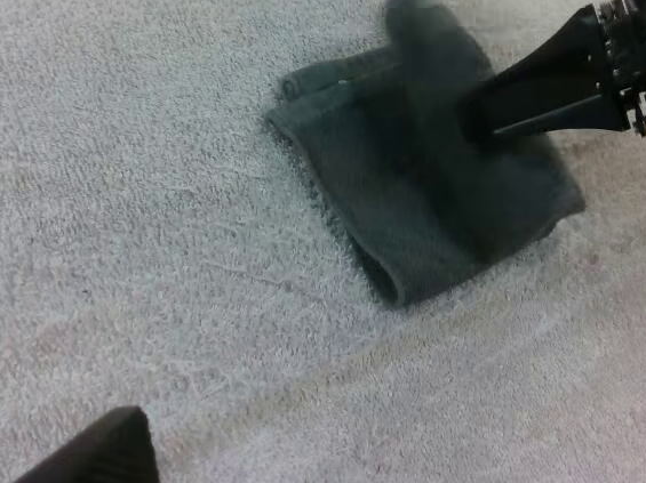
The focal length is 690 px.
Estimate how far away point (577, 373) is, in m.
0.371
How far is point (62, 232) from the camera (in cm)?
28.0
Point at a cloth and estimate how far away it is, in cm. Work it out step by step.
Pixel: (432, 209)
Endpoints: (358, 57), (494, 261)
Apparent span = √((494 − 358)² + (261 − 57)²) = 245 px
Actual span ≈ 12.9 cm
Distance = focal length × actual span / apparent span = 690 × 12.9 / 245 = 36.3 cm
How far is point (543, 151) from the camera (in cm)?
40.0
